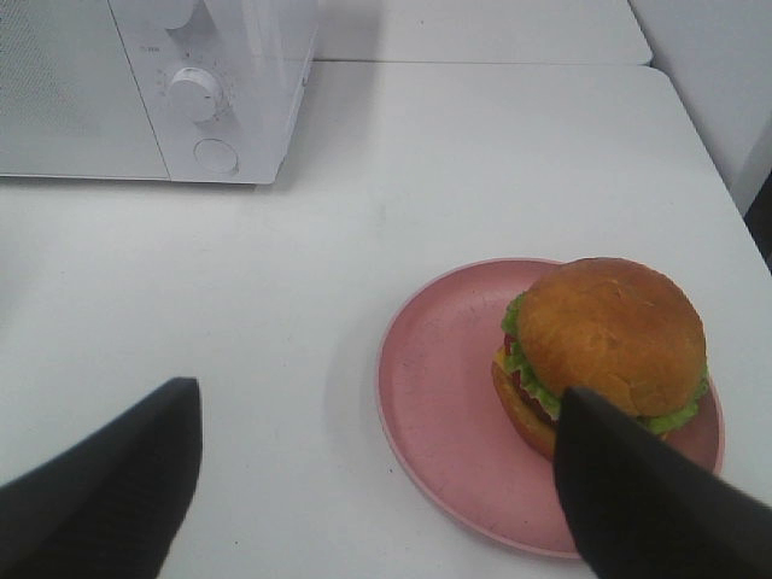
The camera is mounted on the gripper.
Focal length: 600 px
[request] Would moving the gripper 90cm in its pointing direction leave it still before the microwave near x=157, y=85?
[A] Yes
[B] No
[reply] B
[request] How far is the pink plate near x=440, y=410 from where the fingertips are?
[A] 15cm
[B] 46cm
[C] 83cm
[D] 26cm
[reply] D
[request] Along the approach axis only, how far from the fingertips to the burger?
[A] 34cm
[B] 148cm
[C] 17cm
[D] 71cm
[reply] C
[request] lateral delta fingertips to the burger
[A] left by 11cm
[B] right by 11cm
[reply] B
